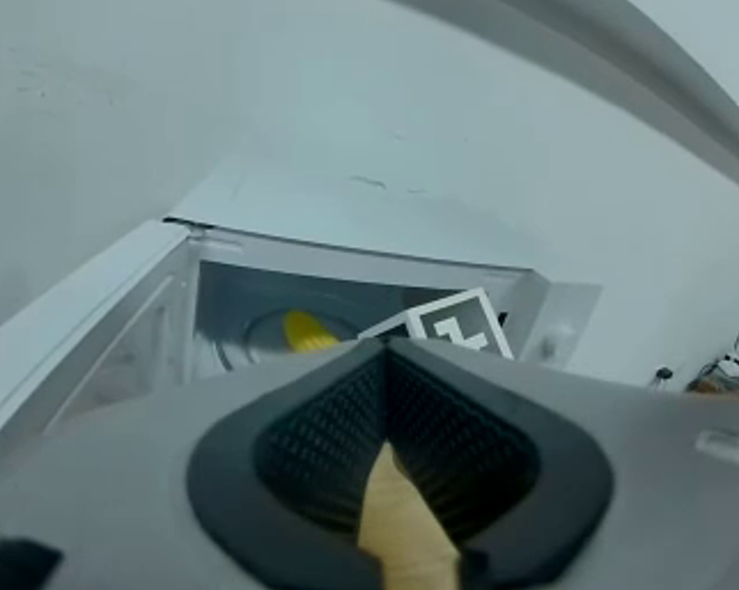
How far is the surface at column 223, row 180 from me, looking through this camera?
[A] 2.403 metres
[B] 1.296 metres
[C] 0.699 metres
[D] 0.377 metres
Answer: D
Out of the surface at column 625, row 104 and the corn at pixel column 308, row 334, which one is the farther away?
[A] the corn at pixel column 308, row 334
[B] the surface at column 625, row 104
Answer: B
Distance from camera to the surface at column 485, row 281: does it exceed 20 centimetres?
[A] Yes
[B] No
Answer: A
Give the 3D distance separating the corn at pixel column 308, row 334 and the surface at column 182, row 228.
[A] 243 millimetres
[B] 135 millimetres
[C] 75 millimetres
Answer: A
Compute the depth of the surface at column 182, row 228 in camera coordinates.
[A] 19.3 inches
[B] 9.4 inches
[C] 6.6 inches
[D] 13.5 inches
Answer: B
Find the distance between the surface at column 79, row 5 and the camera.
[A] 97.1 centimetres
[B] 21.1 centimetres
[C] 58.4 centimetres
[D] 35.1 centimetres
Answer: D
